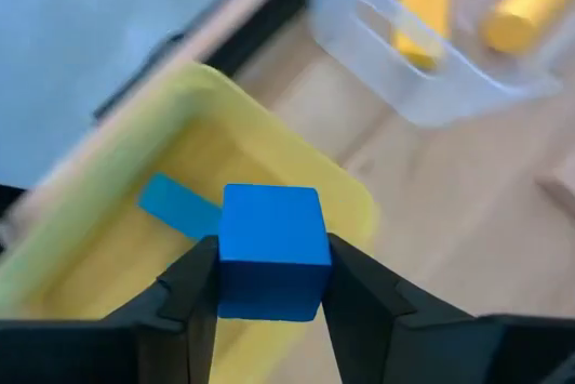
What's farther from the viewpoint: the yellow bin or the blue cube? yellow bin
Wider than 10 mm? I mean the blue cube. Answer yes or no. yes
